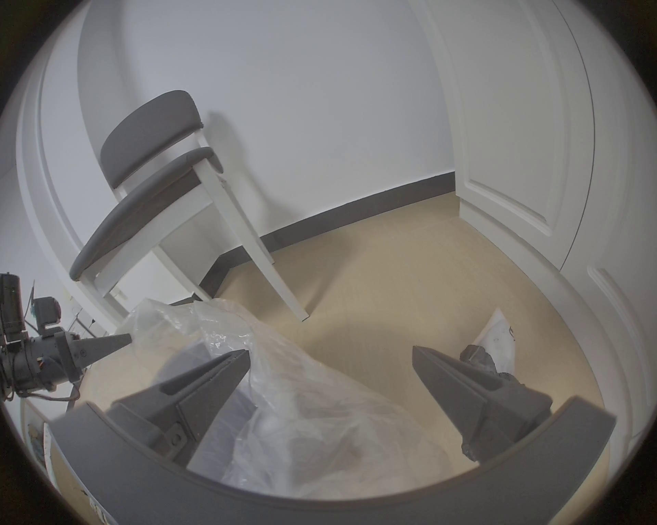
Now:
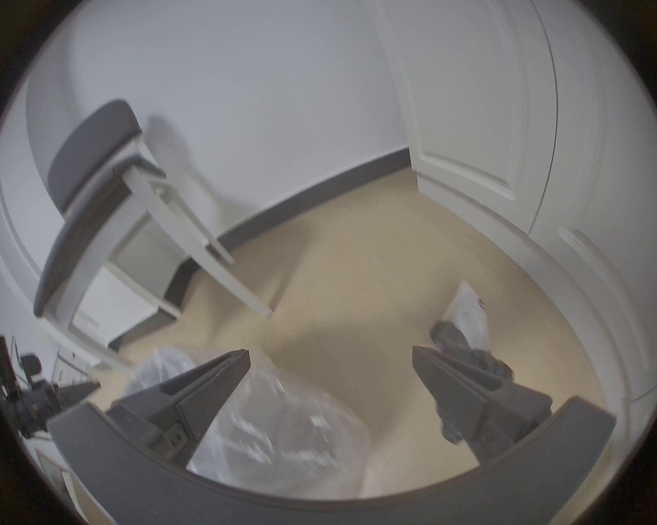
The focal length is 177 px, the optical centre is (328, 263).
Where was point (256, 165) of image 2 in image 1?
[307, 175]
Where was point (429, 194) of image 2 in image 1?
[470, 221]
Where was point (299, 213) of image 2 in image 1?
[342, 225]
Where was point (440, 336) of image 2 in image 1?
[471, 359]
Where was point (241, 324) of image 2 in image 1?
[275, 322]
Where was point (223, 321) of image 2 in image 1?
[257, 317]
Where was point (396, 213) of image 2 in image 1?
[437, 237]
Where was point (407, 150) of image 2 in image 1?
[452, 175]
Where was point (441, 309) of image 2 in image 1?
[474, 334]
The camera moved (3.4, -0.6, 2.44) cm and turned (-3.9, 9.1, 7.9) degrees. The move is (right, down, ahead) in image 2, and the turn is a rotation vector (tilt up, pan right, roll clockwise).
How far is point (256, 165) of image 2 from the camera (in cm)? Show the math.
In image 1: (307, 175)
Lens distortion: too large to triangulate
Estimated depth ≈ 56.6 cm
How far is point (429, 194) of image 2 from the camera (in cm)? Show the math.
In image 1: (470, 221)
Lens distortion: too large to triangulate
Estimated depth ≈ 51.0 cm
